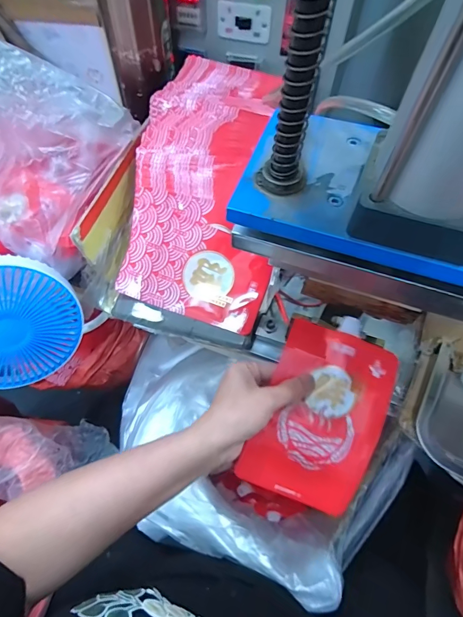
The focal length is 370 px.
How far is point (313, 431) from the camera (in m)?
0.357
